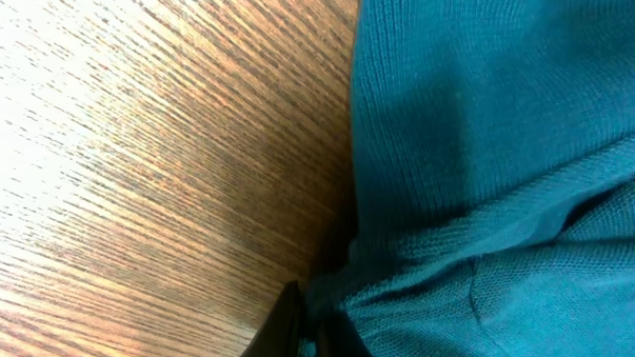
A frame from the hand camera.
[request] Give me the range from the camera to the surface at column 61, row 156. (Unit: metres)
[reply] Roughly 0.076 m
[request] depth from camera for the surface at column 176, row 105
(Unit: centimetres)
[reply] Roughly 7.7 cm
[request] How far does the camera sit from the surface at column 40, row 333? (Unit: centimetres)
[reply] Roughly 9.3 cm
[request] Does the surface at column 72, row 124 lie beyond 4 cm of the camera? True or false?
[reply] True
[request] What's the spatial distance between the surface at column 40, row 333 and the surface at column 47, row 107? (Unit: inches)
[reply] Roughly 2.6 in
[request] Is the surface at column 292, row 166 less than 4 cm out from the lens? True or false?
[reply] False
